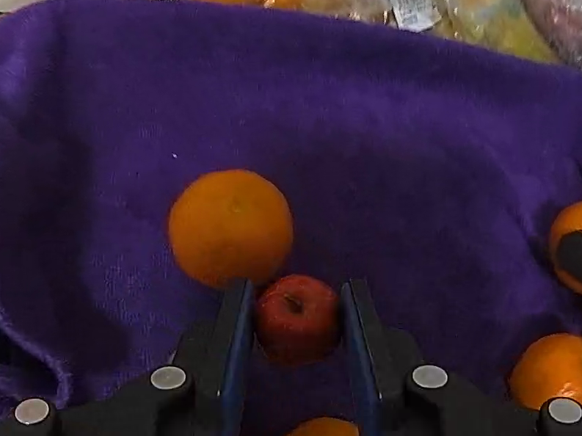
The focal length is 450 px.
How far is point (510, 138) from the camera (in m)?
0.25
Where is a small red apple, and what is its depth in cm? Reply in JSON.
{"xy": [297, 311], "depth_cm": 11.2}
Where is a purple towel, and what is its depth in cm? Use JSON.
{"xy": [423, 162], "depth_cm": 21.6}
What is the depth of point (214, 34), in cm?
18.5
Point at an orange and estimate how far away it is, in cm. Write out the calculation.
Pixel: (232, 219)
Opposite edges: (169, 235), (291, 222)
Apparent size = √((291 - 169)² + (235 - 222)²) = 123 px
Actual size ≈ 4.0 cm
Distance = focal length × actual size / apparent size = 450 × 4.0 / 123 = 14.6 cm
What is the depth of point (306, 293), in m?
0.11
